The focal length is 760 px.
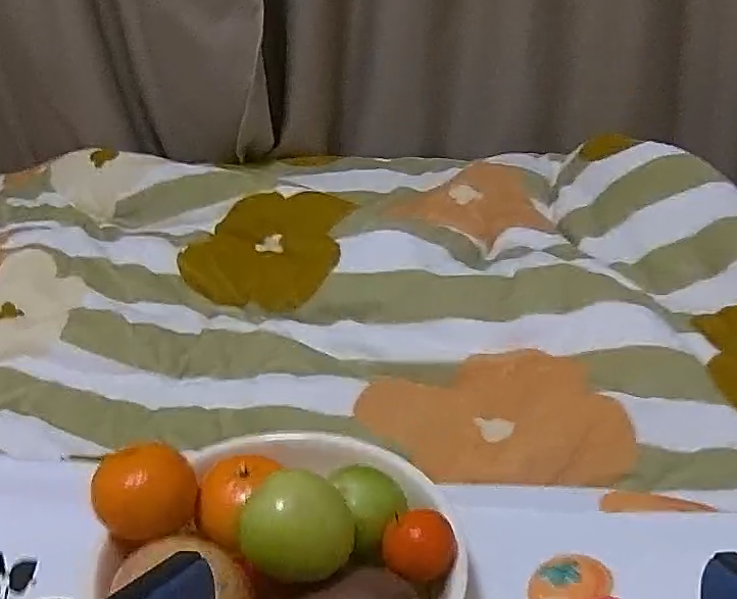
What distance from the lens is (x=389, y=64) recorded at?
1.340 m

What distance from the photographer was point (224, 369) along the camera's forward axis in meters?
0.889

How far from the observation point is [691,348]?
814mm

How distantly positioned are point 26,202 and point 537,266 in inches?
40.81

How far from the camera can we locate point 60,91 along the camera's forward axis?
4.682 feet

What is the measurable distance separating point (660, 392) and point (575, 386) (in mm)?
92

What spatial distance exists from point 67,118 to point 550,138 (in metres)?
0.967

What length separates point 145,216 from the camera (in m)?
1.256

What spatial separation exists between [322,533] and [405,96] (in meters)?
1.149

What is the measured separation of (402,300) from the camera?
3.001 feet

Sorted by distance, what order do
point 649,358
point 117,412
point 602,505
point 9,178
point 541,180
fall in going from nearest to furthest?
point 602,505
point 649,358
point 117,412
point 541,180
point 9,178

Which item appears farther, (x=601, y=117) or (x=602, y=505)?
(x=601, y=117)

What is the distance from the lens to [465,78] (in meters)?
1.354

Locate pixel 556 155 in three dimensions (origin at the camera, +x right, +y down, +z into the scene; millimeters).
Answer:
(337, -267, 1344)

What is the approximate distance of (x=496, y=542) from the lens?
41.3 centimetres

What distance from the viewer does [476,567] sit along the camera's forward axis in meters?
0.397

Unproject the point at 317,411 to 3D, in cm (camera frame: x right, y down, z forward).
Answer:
(-5.4, 11.7, 79.2)

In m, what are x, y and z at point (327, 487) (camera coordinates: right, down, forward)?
(-0.020, 0.088, 0.353)

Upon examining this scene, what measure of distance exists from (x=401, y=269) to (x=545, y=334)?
0.657ft

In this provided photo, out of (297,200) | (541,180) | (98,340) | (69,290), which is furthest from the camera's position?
(541,180)

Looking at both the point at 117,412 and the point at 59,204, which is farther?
the point at 59,204

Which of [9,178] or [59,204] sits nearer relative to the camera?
[59,204]

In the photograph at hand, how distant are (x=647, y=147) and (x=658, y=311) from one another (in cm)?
35.6
